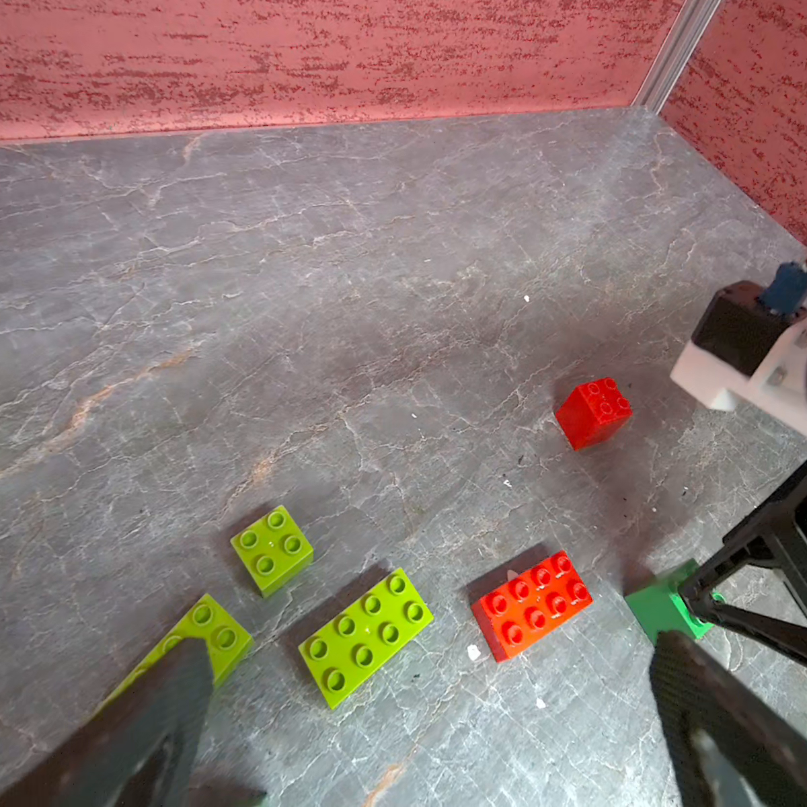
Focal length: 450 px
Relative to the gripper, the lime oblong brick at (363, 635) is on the left.
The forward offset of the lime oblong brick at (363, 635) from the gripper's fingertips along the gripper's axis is 9.3 cm.
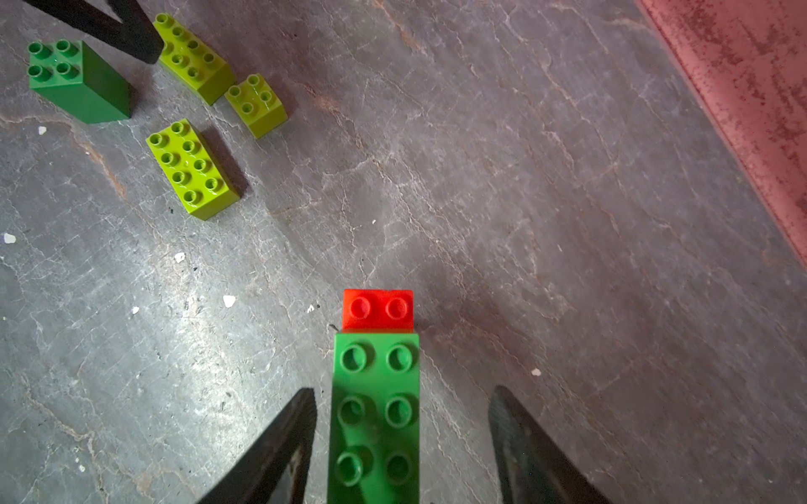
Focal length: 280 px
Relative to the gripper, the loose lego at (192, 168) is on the left.
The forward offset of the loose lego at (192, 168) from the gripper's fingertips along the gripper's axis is 14.4 cm.
